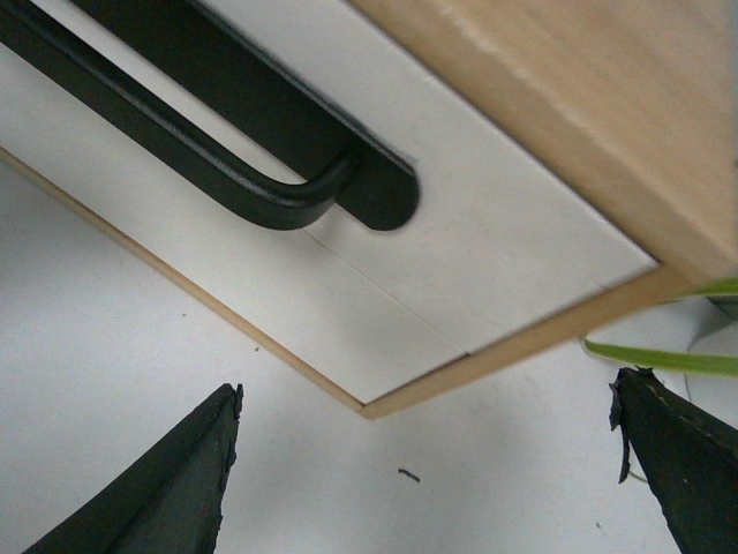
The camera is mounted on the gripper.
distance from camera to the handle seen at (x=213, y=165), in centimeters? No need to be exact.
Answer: 11 centimetres
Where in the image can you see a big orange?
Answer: not in this picture
